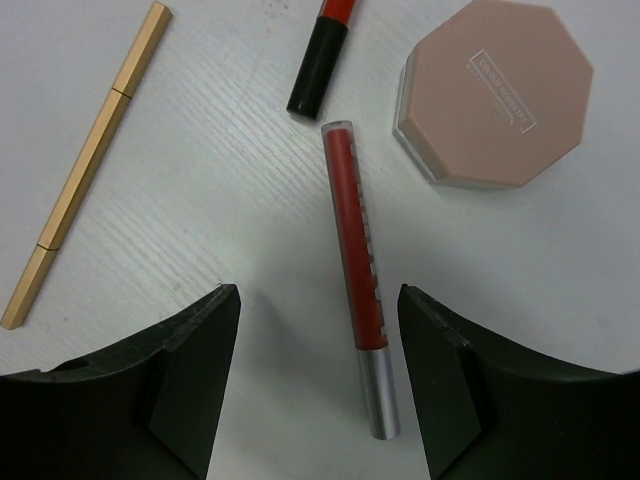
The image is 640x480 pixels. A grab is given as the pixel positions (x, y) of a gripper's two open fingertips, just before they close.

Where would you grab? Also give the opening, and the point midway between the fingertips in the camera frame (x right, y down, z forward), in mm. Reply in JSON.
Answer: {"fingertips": [[317, 256], [395, 247]], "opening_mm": 33, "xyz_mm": [17, 6, 166]}

